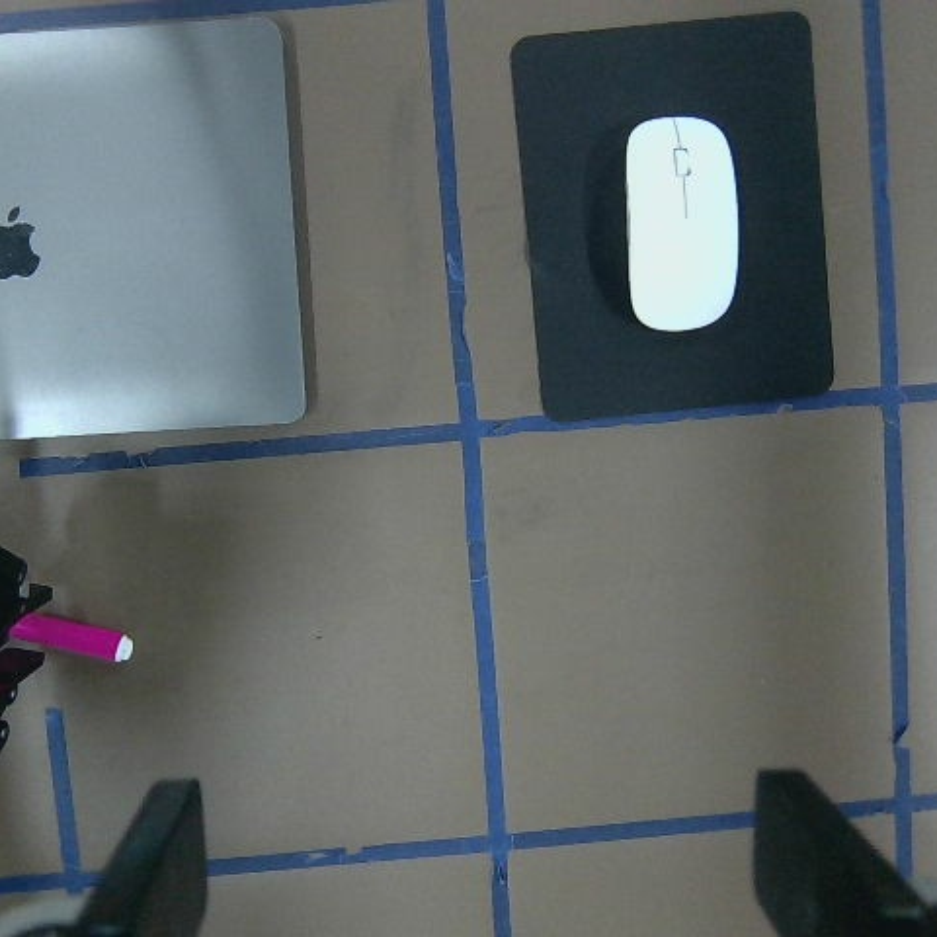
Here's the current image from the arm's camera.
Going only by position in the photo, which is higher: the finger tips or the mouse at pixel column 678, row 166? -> the mouse at pixel column 678, row 166
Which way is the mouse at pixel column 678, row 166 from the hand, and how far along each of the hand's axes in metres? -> 0.129 metres to the right; 0.180 metres up; 0.337 metres forward
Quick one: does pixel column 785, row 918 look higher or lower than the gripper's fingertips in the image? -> lower
